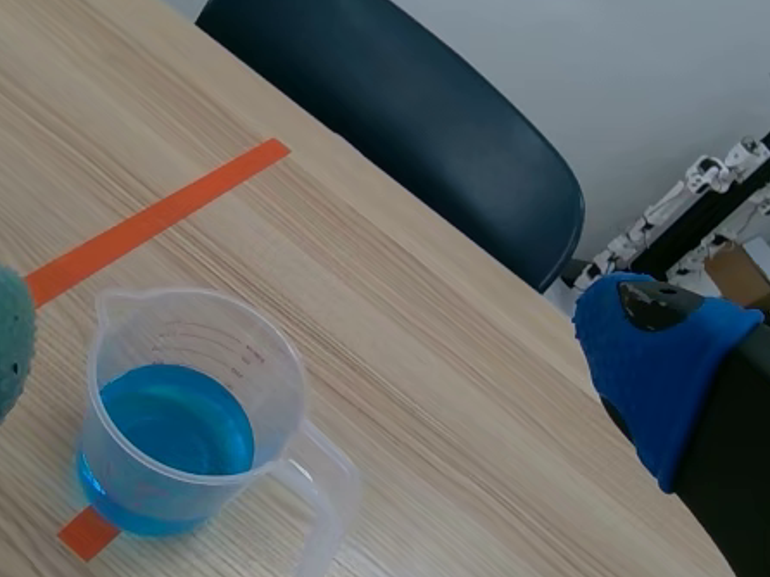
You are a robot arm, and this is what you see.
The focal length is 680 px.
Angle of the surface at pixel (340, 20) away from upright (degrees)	35
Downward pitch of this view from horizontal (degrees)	40
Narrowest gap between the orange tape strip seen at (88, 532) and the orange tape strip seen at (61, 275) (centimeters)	11.9
